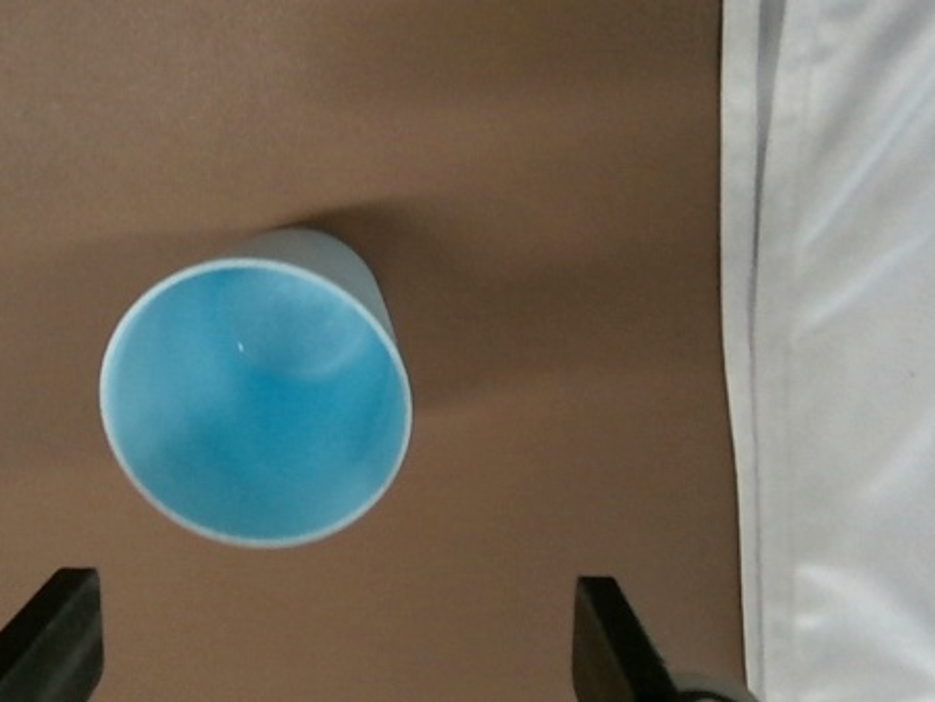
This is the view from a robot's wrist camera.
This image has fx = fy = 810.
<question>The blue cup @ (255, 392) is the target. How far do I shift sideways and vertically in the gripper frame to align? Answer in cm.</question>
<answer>You'd move 3.5 cm to the left and 2.4 cm up.</answer>
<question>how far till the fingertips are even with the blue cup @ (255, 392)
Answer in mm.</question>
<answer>111 mm.</answer>
